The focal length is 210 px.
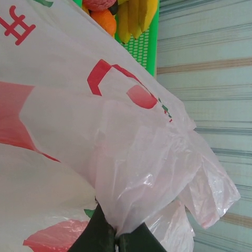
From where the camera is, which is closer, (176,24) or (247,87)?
(247,87)

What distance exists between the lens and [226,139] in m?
0.718

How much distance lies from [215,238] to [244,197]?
18.6cm

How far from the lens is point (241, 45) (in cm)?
68.1

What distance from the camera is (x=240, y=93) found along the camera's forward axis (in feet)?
2.266

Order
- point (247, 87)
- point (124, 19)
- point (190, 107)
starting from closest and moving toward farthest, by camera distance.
point (124, 19)
point (247, 87)
point (190, 107)

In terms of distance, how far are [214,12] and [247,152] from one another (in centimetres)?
48.4

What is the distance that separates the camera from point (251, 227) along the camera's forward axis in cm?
69.8

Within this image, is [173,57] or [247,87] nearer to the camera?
[247,87]

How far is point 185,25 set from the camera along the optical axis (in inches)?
29.85

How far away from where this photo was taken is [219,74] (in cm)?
71.7

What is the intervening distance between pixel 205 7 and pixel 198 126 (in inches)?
16.33

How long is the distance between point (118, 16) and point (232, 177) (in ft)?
2.037

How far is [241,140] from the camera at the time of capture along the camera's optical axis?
0.699 m

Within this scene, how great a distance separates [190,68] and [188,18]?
0.183 metres

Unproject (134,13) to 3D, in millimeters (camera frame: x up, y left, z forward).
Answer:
(245, -19, 444)

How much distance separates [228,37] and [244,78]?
14.6cm

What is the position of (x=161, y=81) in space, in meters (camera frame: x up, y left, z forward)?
(0.176, -0.138, 0.812)

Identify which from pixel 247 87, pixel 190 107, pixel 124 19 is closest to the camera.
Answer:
pixel 124 19

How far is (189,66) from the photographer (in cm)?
76.0

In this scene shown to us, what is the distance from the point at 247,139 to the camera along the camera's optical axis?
2.263ft

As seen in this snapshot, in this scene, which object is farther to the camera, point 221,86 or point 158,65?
point 158,65

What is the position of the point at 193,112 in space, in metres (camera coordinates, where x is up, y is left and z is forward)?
(0.051, -0.245, 0.764)
